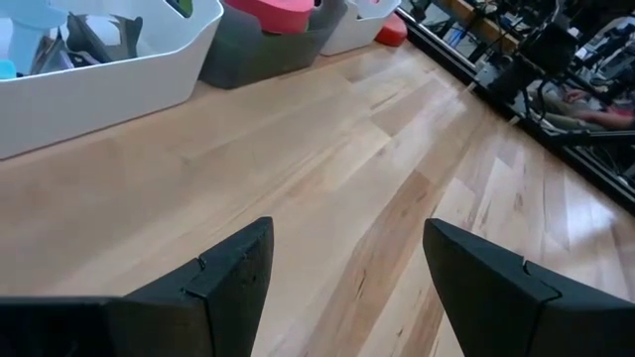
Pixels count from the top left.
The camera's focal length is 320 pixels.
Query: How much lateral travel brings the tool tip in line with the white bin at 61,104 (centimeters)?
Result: left: 15.9
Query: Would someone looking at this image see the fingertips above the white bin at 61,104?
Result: no
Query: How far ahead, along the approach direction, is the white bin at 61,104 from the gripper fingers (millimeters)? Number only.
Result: 89
